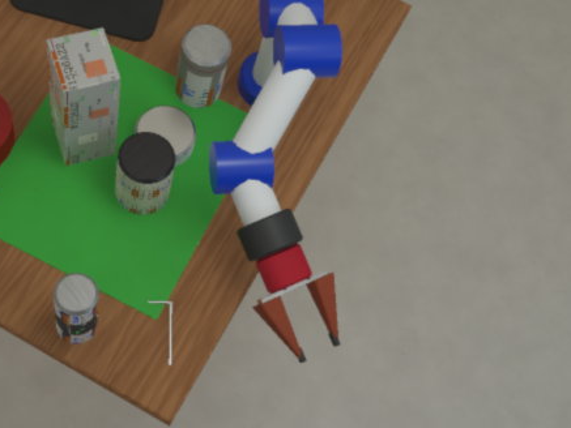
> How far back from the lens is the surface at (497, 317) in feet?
6.7 ft
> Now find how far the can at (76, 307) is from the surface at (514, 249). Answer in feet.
4.1 ft
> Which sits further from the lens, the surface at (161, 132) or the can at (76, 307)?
the surface at (161, 132)
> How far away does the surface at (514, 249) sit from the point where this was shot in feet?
6.9 ft
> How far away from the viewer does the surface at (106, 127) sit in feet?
4.1 ft
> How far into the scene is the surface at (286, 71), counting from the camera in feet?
3.8 ft
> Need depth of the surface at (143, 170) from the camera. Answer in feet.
4.0 ft
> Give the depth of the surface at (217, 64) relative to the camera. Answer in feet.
4.2 ft
